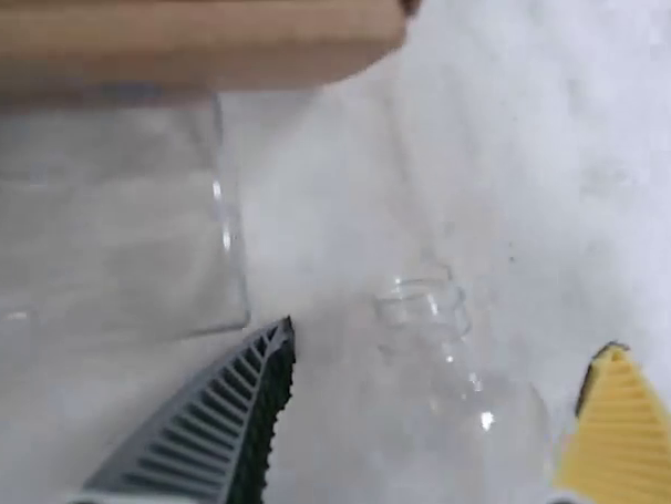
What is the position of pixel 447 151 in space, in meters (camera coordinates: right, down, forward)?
(0.029, -0.026, 0.129)

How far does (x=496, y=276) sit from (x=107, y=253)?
99 millimetres

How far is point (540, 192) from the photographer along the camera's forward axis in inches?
5.38

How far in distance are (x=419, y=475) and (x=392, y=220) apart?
0.07 m

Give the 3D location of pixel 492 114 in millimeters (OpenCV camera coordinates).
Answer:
(41, -36, 131)

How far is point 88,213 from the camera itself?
0.372ft

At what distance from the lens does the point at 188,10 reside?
0.203 feet

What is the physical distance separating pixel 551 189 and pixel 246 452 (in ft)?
0.34

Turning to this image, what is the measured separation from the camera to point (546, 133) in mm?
135

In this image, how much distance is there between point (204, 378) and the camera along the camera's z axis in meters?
0.10

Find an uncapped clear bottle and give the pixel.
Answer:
(464, 405)

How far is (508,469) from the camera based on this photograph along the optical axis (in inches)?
5.65

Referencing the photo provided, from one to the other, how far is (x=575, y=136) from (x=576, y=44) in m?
0.02

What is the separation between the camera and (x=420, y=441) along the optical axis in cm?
13.6

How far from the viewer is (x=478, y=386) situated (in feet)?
0.45
